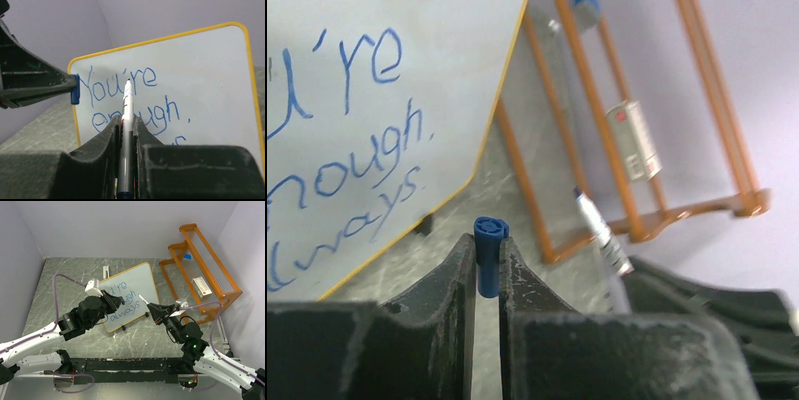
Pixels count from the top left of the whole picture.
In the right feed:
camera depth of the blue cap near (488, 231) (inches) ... 5.5
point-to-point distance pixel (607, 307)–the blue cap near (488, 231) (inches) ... 25.1
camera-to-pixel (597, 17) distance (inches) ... 22.0
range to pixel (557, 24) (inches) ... 32.0
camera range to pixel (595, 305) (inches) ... 27.1
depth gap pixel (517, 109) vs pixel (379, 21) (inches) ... 17.4
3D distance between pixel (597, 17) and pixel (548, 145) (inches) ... 9.0
